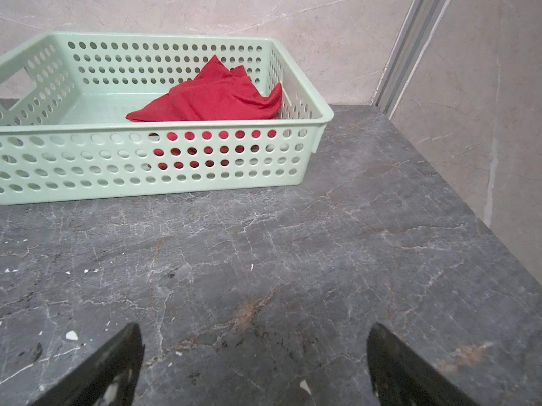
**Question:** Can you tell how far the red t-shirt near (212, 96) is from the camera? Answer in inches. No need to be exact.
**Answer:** 11 in.

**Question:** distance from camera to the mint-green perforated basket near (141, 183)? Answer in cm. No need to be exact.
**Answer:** It's about 22 cm away.

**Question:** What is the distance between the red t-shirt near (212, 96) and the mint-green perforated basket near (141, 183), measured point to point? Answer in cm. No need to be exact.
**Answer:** 14 cm

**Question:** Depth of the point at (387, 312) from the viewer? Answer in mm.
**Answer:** I'd estimate 185 mm.

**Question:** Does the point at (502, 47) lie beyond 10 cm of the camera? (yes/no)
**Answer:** Yes.

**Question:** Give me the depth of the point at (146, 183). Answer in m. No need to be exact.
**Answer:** It's about 0.22 m away.

